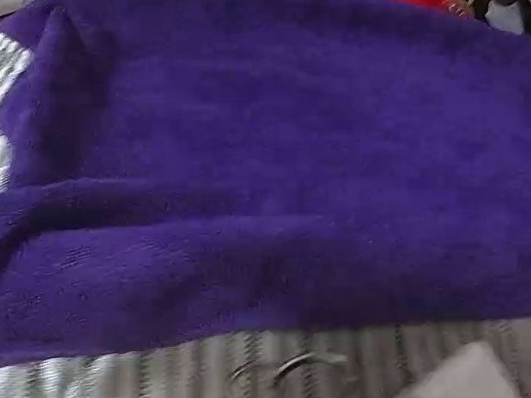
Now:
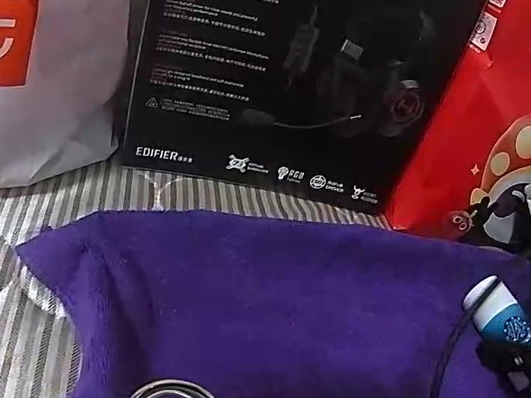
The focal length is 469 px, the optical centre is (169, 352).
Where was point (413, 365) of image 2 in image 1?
[406, 96]
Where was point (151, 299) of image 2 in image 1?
[118, 43]
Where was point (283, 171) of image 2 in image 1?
out of view
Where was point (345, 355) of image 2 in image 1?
[323, 79]
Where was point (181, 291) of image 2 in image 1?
[148, 39]
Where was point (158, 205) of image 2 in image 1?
hidden
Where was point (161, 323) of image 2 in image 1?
[127, 59]
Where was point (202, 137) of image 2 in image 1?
out of view
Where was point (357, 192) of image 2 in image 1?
out of view
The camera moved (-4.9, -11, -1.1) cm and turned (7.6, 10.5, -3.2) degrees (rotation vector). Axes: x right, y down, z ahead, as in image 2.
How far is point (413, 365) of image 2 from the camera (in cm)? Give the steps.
In image 1: (406, 96)
Lens distortion: too large to triangulate
Depth ≈ 24.7 cm
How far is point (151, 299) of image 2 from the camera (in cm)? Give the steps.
In image 1: (118, 43)
Lens distortion: too large to triangulate
Depth ≈ 22.8 cm
